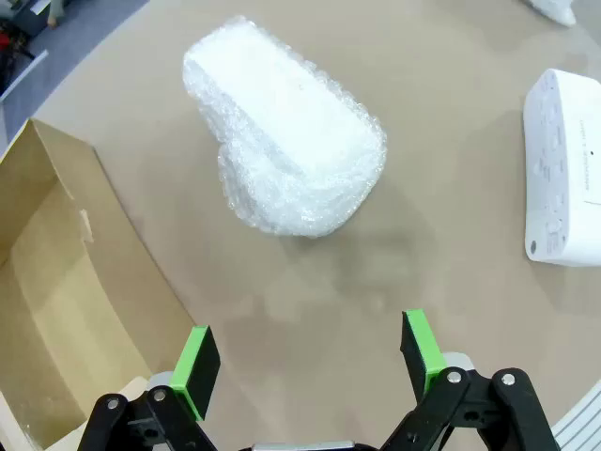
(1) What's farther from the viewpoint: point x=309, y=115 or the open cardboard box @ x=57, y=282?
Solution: the open cardboard box @ x=57, y=282
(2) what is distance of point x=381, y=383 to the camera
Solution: 23.3 centimeters
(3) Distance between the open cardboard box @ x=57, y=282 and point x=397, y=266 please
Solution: 32.3 centimeters
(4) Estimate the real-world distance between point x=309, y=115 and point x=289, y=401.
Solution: 20.5 centimeters
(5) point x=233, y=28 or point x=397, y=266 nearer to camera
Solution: point x=233, y=28
